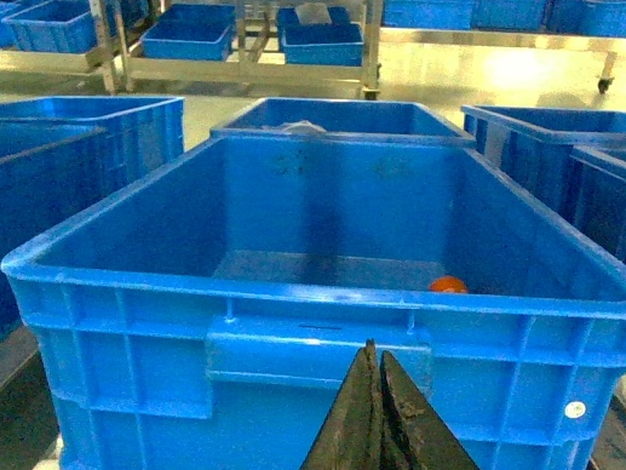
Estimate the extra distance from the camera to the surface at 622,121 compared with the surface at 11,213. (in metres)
0.518 m
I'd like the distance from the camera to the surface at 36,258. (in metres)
0.247 m
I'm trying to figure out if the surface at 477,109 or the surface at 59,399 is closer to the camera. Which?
the surface at 59,399
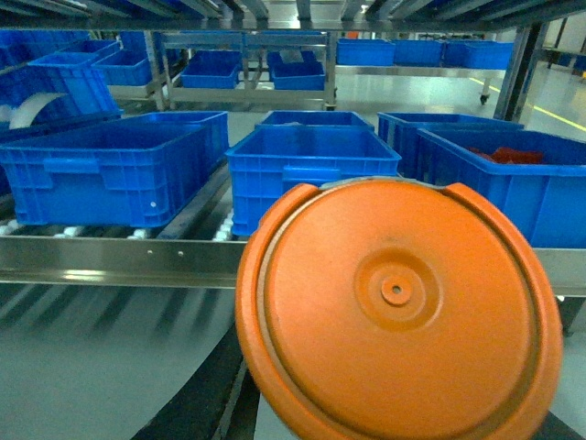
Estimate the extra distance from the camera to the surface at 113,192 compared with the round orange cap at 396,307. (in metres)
0.646 m
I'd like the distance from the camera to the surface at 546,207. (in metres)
0.653 m
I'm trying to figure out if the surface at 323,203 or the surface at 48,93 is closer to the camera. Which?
the surface at 323,203
